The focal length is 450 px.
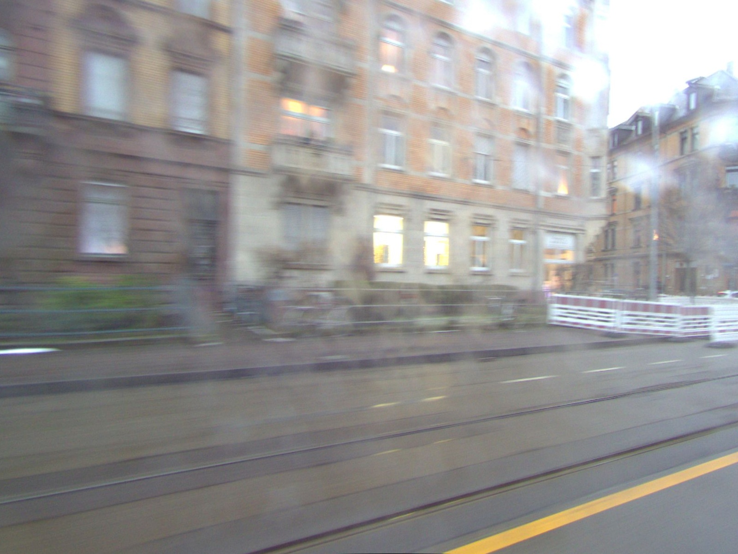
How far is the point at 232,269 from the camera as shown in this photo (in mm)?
16091

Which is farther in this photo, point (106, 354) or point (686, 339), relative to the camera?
point (686, 339)

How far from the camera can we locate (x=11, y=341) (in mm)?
8613

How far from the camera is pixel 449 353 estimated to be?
9.74 meters

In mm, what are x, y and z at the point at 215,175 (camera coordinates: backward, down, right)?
(-15981, -3338, -5223)

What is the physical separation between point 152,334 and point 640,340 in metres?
13.2

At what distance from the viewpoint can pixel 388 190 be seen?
1886cm

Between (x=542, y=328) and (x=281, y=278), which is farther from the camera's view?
(x=542, y=328)

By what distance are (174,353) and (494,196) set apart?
16.9 meters

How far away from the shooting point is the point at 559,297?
14.4 meters

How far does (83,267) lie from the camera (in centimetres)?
1436

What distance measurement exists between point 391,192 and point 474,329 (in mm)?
8093

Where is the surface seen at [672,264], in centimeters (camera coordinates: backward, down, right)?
(-1286, -35, 898)

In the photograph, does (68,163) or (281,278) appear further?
(68,163)

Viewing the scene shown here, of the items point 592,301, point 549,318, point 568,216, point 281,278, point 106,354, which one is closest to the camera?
point 106,354

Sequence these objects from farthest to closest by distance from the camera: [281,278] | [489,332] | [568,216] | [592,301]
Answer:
[568,216], [592,301], [489,332], [281,278]

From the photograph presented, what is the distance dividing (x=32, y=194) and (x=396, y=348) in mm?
9278

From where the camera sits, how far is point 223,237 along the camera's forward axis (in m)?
16.1

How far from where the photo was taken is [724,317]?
485 inches

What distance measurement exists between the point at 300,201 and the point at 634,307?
1186 cm

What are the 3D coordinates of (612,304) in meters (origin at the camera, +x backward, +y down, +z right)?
(-13.24, 0.79, 7.36)

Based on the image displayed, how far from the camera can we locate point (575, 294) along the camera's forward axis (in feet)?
46.1

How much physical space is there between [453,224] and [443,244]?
39.0 inches
